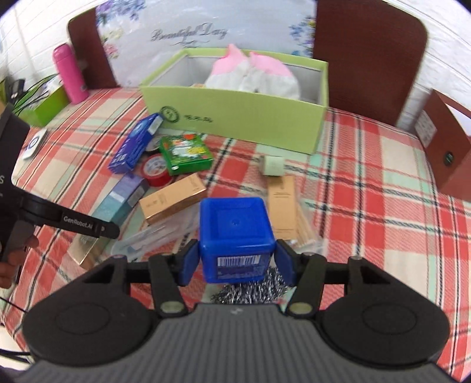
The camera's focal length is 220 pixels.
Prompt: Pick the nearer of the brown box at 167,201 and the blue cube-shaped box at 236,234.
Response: blue cube-shaped box

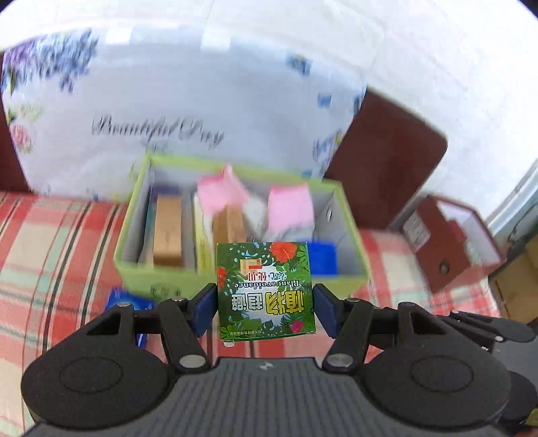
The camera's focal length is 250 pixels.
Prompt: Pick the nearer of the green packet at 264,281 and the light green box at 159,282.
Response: green packet

